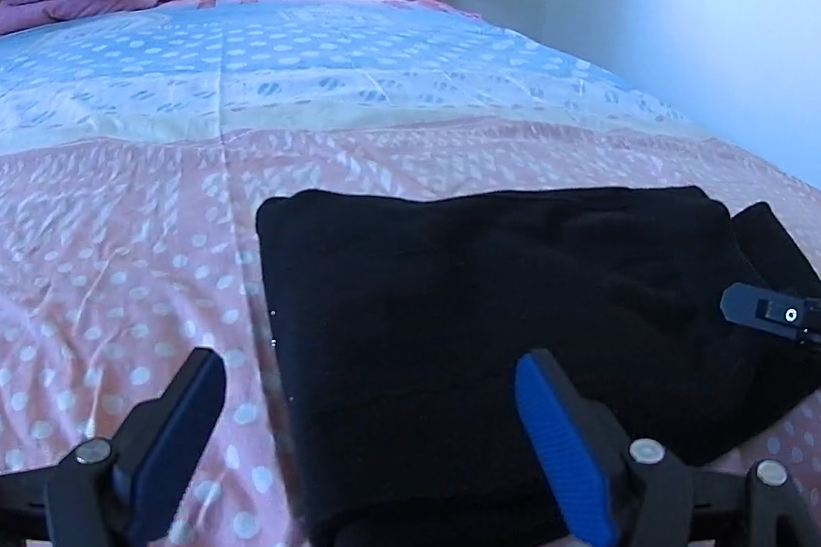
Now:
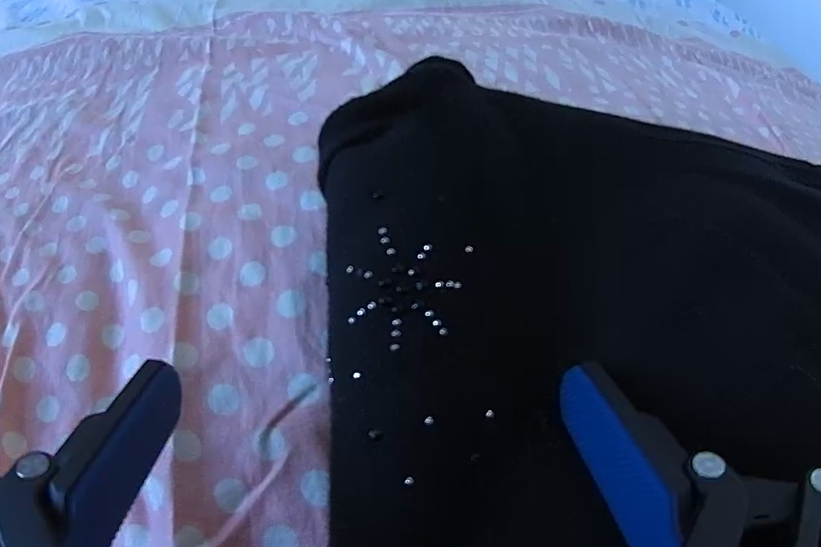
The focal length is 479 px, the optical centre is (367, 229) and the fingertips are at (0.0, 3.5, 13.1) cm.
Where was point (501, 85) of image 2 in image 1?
[470, 183]
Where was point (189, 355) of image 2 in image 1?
[273, 379]
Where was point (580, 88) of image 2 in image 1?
[530, 179]
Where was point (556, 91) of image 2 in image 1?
[512, 183]
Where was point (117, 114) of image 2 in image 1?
[153, 209]
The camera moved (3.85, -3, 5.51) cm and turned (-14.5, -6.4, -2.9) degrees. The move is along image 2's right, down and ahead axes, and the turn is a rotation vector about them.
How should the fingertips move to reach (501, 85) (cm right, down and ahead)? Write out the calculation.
In image 1: (470, 183)
Lens distortion: too large to triangulate
Depth by eye ≈ 25.3 cm
Right of the camera ≈ 7.6 cm
Down from the camera ≈ -8.1 cm
From the fingertips = (right, down, depth) − fingertips = (7.6, -8.1, 25.3) − (0.0, 3.5, 13.1) = (7.6, -11.6, 12.2) cm
Between the fingers? no
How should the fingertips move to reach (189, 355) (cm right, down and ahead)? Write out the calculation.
In image 1: (273, 379)
Lens distortion: significant, but it mostly cancels in the depth
Without the rotation = (273, 379) rotated by (14.5, 6.4, 2.9) degrees = (327, 249)
Shift in x = 327 − 189 = 138 px
Pixels from centre = 327 − 367 = -40 px
Depth = (focal length × move right − pixels from centre × move ahead) ÷ shift = (479 × 3.85 − (-40) × 5.51) ÷ 138 = (1844.15 − (-220.4)) ÷ 138 = 2064.55 ÷ 138 = 15.0 cm
Right of the camera ≈ -6.0 cm
Down from the camera ≈ 4.2 cm
From the fingertips = (right, down, depth) − fingertips = (-6.0, 4.2, 15.0) − (0.0, 3.5, 13.1) = (-6.0, 0.7, 1.9) cm
Between the fingers? no
